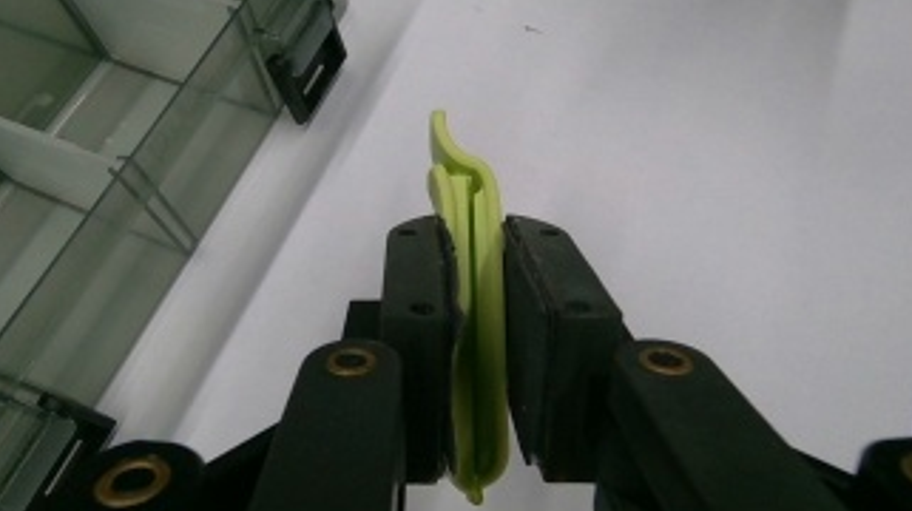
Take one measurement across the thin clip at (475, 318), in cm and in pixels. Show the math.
Physical size: about 5.0 cm
Endpoints: (462, 149), (489, 483)
Size in pixels = sqrt((489 - 462)^2 + (483 - 149)^2) = 335 px
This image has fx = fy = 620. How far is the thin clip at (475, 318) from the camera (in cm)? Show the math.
Distance from the camera = focal length * physical size / size in pixels = 620 * 5.0 / 335 = 9.3 cm
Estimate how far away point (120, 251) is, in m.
0.137
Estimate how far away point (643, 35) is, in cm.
19.1
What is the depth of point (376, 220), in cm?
16.8
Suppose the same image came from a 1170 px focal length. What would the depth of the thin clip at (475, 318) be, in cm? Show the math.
Distance from the camera = focal length * physical size / size in pixels = 1170 * 5.0 / 335 = 17.5 cm
